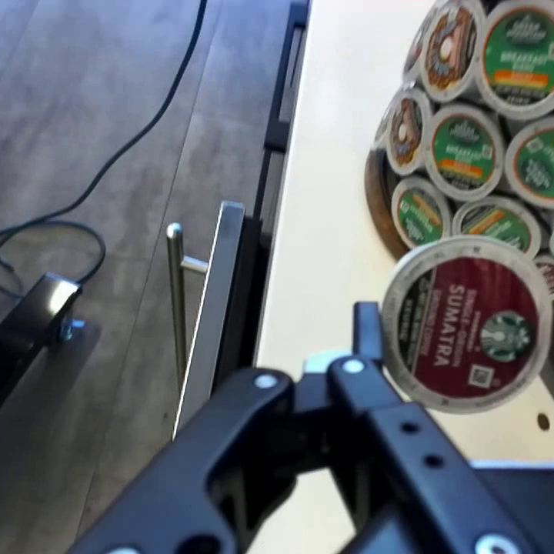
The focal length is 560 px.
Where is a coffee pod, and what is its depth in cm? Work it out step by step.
Location: (465, 305)
Edges: (463, 236), (472, 412)
Size in pixels = √((472 - 463)² + (412 - 236)²) = 176 px
True size ≈ 5.1 cm
Depth = focal length · true size / size in pixels = 560 · 5.1 / 176 = 16.2 cm
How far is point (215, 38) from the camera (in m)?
1.633
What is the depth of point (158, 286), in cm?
124.8
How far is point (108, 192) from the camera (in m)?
1.323
